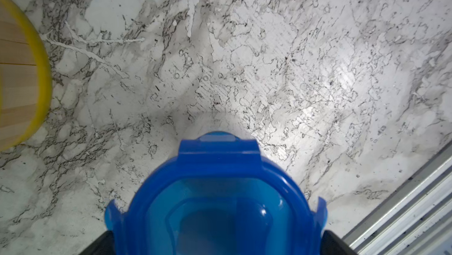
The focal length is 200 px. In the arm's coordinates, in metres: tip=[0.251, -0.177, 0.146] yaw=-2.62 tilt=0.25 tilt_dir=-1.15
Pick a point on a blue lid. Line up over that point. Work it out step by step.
Blue lid: at (250, 249)
Going straight down, the gripper lands at: (210, 146)
Offset right in the image ≈ 0.017 m
Offset up in the image ≈ -0.004 m
Image right, in the arm's axes = (cos(yaw), sin(yaw)) = (cos(-2.62), sin(-2.62)) = (-0.867, -0.498)
Image up, in the arm's axes = (-sin(yaw), cos(yaw)) = (0.498, -0.867)
Move = offset right × image right + offset up × image up = 0.017 × (-0.867, -0.498) + (-0.004) × (0.498, -0.867) = (-0.017, -0.005) m
Goal = tip + move = (0.251, -0.177) + (-0.017, -0.005) = (0.234, -0.182) m
Length of the move = √((-0.017)² + (-0.005)²) = 0.018 m
Lined up already (within 0.02 m)? 0.018 < 0.02, so yes
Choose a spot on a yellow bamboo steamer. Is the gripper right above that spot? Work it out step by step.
Yellow bamboo steamer: at (1, 84)
Going straight down, the gripper lands at: (210, 146)
Offset right in the image ≈ -0.168 m
Offset up in the image ≈ 0.067 m
Image right, in the arm's axes = (cos(yaw), sin(yaw)) = (cos(-2.62), sin(-2.62)) = (-0.867, -0.498)
Image up, in the arm's axes = (-sin(yaw), cos(yaw)) = (0.498, -0.867)
Move = offset right × image right + offset up × image up = -0.168 × (-0.867, -0.498) + 0.067 × (0.498, -0.867) = (0.179, 0.026) m
Goal = tip + move = (0.251, -0.177) + (0.179, 0.026) = (0.430, -0.151) m
Length of the move = √(0.179² + 0.026²) = 0.181 m
Lined up (within 0.02 m)? 0.181 ≥ 0.02, so no
